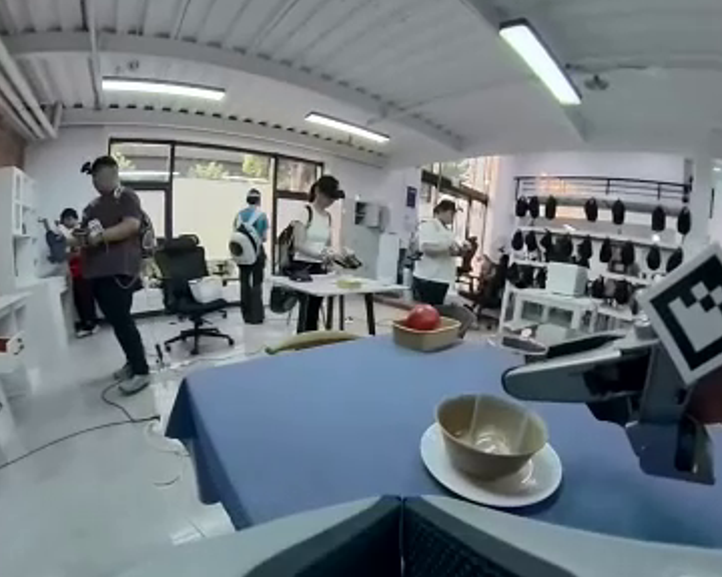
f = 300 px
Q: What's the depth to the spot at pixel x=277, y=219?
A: It's roughly 531.6 cm from the lens.
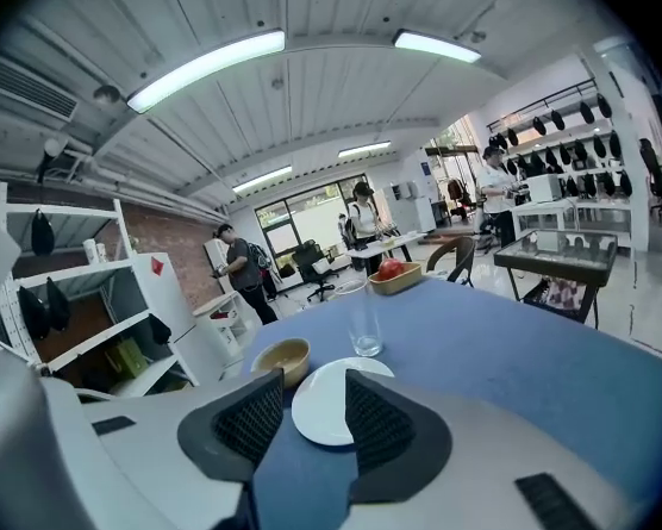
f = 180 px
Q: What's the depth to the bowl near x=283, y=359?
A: It's roughly 35.2 cm from the lens.
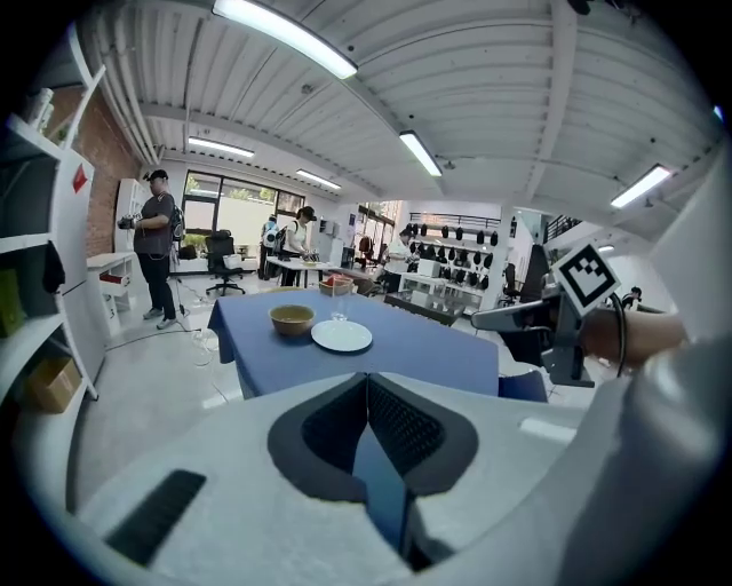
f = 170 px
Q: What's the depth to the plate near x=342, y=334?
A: It's roughly 43.0 cm from the lens.
